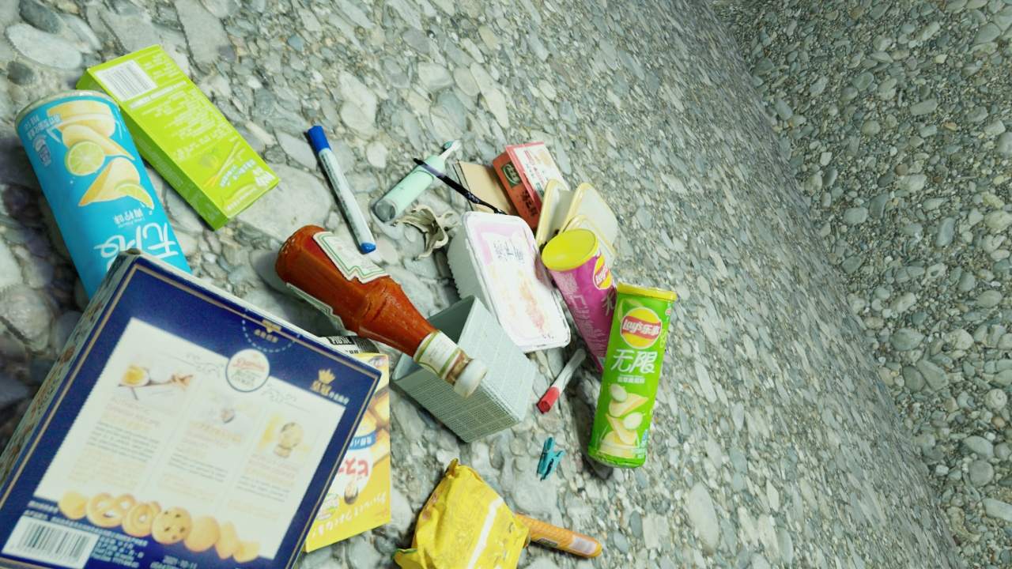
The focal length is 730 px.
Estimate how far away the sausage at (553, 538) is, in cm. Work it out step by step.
Edges: (518, 519), (601, 546)
Real size parallel to the image plane ≈ 9.1 cm
Size in the image = √((601 - 518)² + (546 - 519)²) = 87 px
Depth = focal length · real size / size in the image = 730 · 9.1 / 87 = 76.4 cm
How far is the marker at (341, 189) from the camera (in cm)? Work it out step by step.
Edges: (313, 126), (370, 252)
Real size parallel to the image plane ≈ 14.4 cm
Size in the image = √((370 - 313)² + (252 - 126)²) = 138 px
Depth = focal length · real size / size in the image = 730 · 14.4 / 138 = 76.2 cm
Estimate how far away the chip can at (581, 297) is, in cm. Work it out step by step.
Edges: (545, 244), (605, 360)
Real size parallel to the image plane ≈ 16.8 cm
Size in the image = √((605 - 545)² + (360 - 244)²) = 131 px
Depth = focal length · real size / size in the image = 730 · 16.8 / 131 = 93.6 cm
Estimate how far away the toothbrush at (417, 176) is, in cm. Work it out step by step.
Edges: (378, 219), (460, 142)
Real size parallel to the image plane ≈ 13.6 cm
Size in the image = √((460 - 378)² + (219 - 142)²) = 112 px
Depth = focal length · real size / size in the image = 730 · 13.6 / 112 = 88.6 cm
